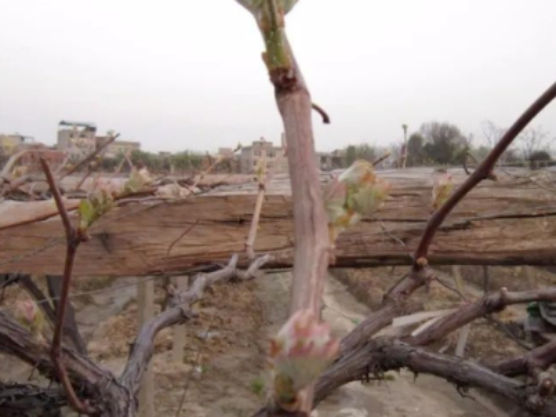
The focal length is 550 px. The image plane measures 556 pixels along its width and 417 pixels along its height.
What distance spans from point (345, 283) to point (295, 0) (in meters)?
11.4

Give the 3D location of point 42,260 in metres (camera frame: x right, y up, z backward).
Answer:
(-0.72, -0.16, -1.71)

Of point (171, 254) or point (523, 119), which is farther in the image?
point (171, 254)

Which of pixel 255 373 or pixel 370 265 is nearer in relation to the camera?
pixel 370 265

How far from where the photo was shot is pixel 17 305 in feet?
2.49

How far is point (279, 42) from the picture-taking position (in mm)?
284

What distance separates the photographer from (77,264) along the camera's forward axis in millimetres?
1690

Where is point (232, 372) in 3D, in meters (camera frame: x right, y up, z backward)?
(-0.65, -2.35, -7.97)

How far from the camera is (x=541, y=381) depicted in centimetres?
79

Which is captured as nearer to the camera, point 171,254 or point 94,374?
point 94,374

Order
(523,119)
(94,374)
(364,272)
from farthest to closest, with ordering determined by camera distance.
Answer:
(364,272)
(94,374)
(523,119)

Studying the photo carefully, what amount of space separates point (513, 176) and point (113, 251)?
122 centimetres

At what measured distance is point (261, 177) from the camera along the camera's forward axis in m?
1.41

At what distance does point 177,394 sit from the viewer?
7.23 metres

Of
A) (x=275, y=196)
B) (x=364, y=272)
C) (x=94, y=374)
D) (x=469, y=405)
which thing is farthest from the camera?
(x=364, y=272)

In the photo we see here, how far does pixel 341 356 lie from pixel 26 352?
1.89 feet

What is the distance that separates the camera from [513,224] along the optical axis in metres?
1.59

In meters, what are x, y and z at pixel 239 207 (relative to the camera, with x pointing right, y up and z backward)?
(-0.11, 0.00, -1.61)

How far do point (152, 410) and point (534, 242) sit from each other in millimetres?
4503

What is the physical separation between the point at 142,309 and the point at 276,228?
3.88 metres

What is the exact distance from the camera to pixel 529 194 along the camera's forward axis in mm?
1600

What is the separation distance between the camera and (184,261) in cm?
164

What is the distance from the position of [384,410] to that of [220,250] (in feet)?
18.7
